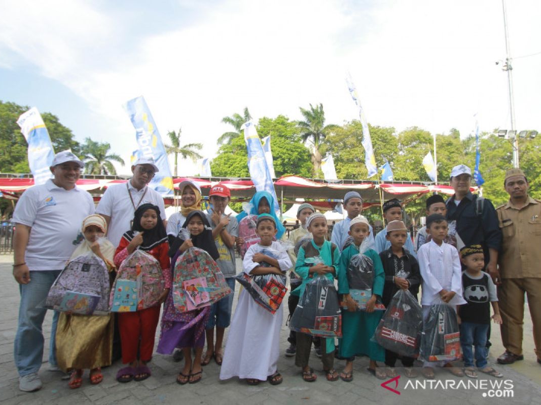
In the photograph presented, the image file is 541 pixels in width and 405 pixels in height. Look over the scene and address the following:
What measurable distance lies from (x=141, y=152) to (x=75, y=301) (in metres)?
7.31

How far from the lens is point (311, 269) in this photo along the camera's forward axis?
300 centimetres

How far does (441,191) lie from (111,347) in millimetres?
15673

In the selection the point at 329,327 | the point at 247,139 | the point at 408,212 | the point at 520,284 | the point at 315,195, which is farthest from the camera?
the point at 408,212

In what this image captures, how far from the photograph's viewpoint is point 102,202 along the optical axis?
3375 millimetres

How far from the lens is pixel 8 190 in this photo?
13463mm

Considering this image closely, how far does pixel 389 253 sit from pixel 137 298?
238cm

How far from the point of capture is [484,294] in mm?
3194

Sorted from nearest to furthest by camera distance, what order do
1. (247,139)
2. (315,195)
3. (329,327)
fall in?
(329,327), (247,139), (315,195)

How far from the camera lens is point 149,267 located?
9.93ft

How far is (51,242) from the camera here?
3.05 meters

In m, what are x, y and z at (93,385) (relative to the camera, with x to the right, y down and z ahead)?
(-1.50, 1.55, 2.88)

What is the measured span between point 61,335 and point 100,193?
1593cm

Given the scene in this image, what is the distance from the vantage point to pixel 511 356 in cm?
338

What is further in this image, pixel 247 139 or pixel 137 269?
pixel 247 139

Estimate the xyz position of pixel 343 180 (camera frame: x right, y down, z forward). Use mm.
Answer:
(3521, -1072, 15982)

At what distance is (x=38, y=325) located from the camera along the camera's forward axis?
9.72 feet

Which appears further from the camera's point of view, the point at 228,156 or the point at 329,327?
the point at 228,156

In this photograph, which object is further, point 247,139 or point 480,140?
point 480,140

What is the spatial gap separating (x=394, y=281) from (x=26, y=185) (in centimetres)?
1524

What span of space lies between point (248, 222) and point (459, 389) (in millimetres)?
2505

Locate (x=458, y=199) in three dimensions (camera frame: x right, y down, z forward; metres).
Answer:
(2.15, -0.04, 3.74)

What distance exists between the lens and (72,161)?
3167 millimetres
